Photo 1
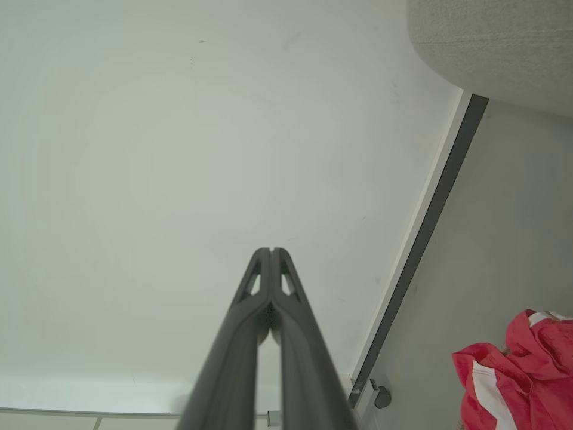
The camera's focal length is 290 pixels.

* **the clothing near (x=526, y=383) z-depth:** 0.35 m.
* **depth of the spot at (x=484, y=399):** 0.38 m.
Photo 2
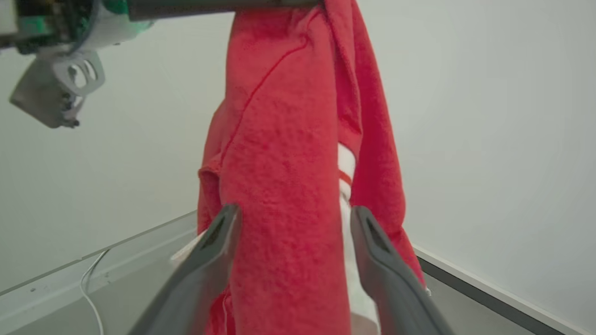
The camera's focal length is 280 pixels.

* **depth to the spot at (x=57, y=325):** 0.54 m.
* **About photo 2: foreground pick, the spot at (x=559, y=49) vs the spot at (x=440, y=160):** The spot at (x=559, y=49).
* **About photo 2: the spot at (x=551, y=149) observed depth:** 0.50 m.
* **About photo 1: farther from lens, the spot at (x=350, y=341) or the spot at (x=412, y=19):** The spot at (x=350, y=341).
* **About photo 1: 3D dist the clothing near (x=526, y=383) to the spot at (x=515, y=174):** 0.38 m.
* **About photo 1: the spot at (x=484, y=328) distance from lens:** 0.59 m.
